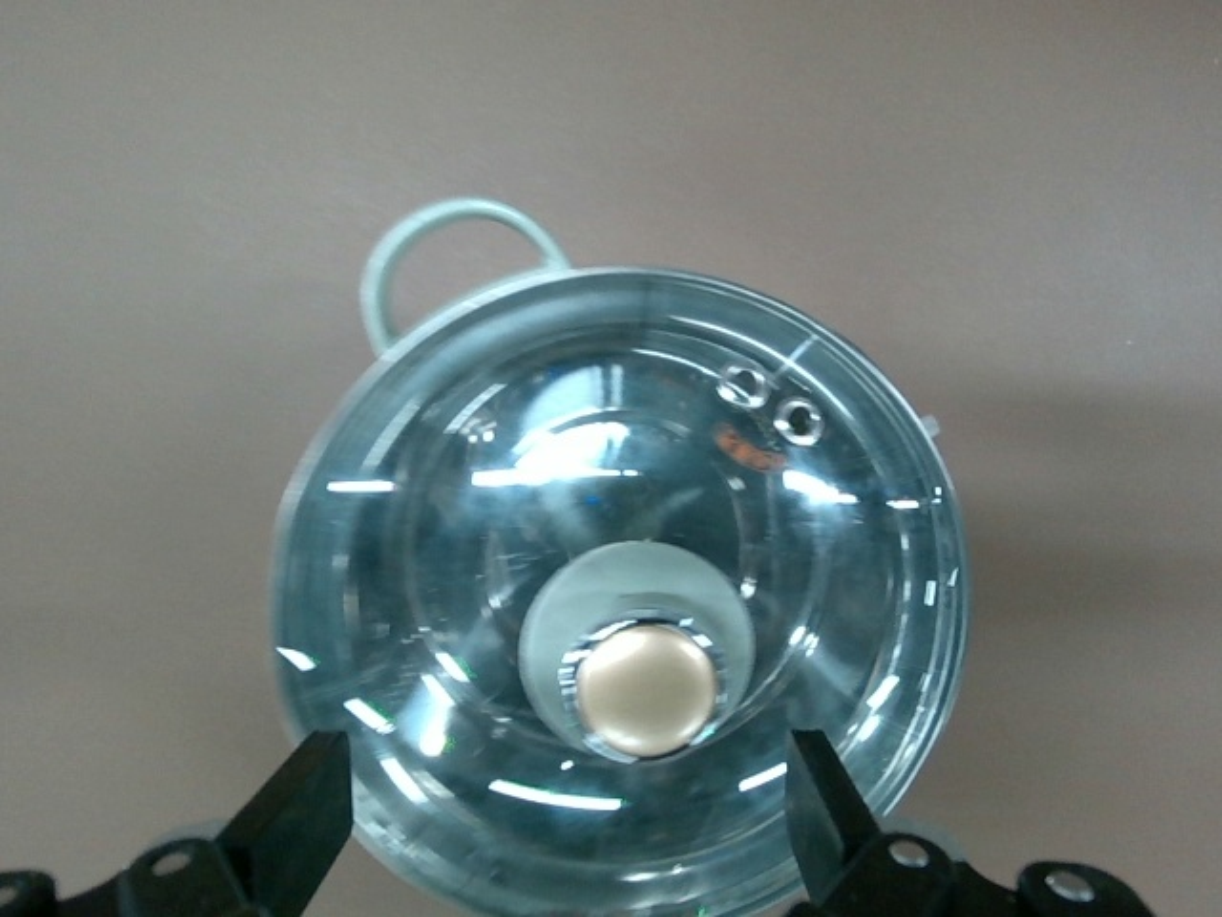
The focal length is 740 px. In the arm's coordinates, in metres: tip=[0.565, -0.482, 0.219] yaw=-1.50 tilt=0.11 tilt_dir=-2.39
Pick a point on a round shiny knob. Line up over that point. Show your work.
Round shiny knob: pixel (646, 682)
Spot straight below the gripper: (569, 678)
Gap right in the picture: about 0.021 m
Gap up in the picture: about 0.000 m
Picture right, in the arm's axes = (cos(yaw), sin(yaw)) = (cos(-1.50), sin(-1.50)) = (0.071, -0.997)
Picture up, in the arm's axes = (-sin(yaw), cos(yaw)) = (0.997, 0.071)
Move = gap right * picture right + gap up * picture up = 0.021 * (0.071, -0.997) + 0.000 * (0.997, 0.071) = (0.001, -0.021) m
Goal = tip + move = (0.565, -0.482) + (0.001, -0.021) = (0.566, -0.503) m
Distance to move = sqrt(0.001^2 + (-0.021)^2) = 0.021 m
Lined up before moving (within 0.02 m)? 0.021 >= 0.02, so no
